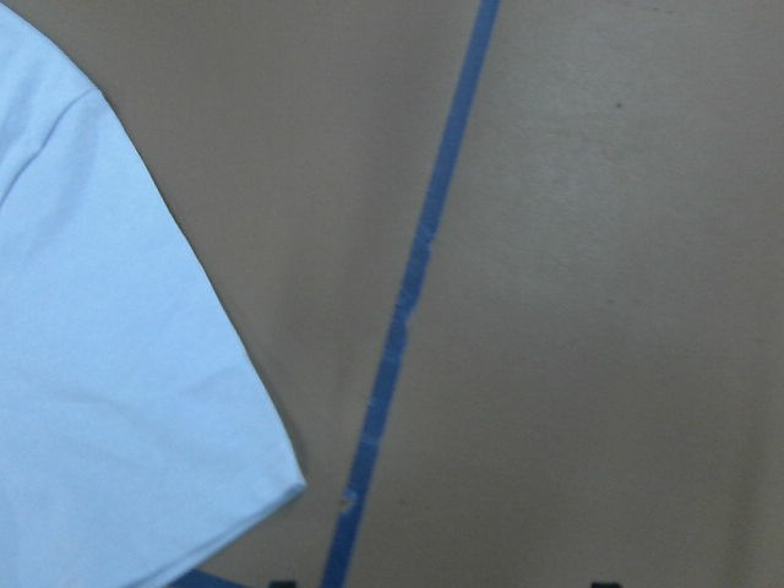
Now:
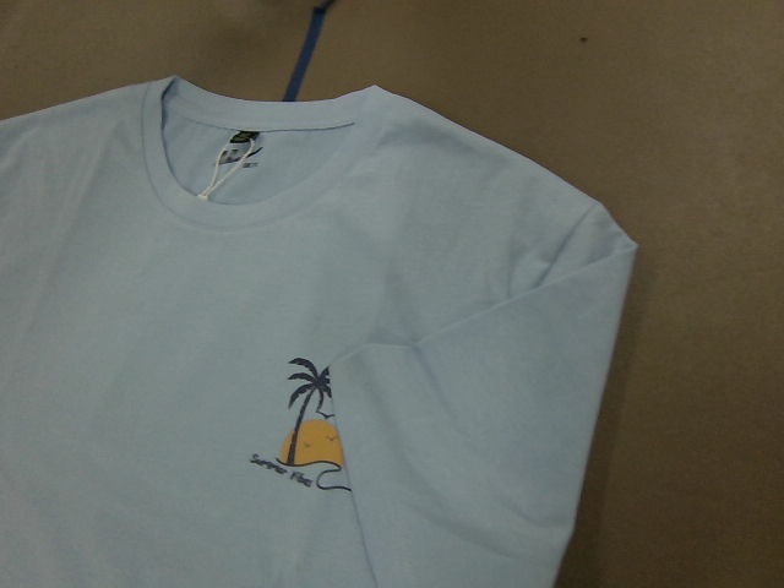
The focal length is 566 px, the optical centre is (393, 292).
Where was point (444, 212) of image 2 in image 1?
out of view
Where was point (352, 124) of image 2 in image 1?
out of view
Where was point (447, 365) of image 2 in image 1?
out of view
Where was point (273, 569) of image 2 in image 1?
out of view
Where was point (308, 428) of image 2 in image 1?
out of view
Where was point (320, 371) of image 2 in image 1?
out of view
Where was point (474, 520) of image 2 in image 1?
out of view
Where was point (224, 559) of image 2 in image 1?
out of view
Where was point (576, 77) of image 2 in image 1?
out of view
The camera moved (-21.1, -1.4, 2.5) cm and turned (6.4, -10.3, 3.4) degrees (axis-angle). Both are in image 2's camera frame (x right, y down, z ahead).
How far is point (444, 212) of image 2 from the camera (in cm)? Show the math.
Same point in image 1: out of view, so can't triangulate
Estimated depth ≈ 33.1 cm
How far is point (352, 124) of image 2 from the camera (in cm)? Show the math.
Same point in image 1: out of view, so can't triangulate
Estimated depth ≈ 37.0 cm
